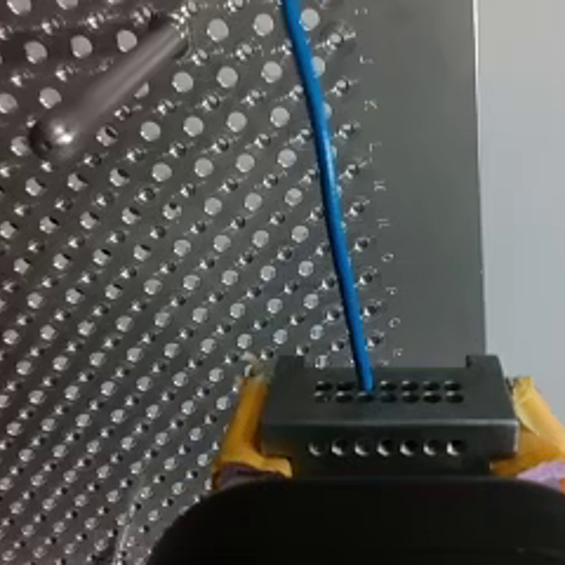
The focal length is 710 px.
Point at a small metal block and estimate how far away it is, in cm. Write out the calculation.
Location: (431, 424)
Edges: (262, 415), (514, 415)
Apparent span = 514 - 262 = 252 px
Actual span ≈ 4.3 cm
Distance from the camera = focal length × actual span / apparent span = 710 × 4.3 / 252 = 12.1 cm
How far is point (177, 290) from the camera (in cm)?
37.0
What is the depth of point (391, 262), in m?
0.369
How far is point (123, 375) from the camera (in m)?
0.395
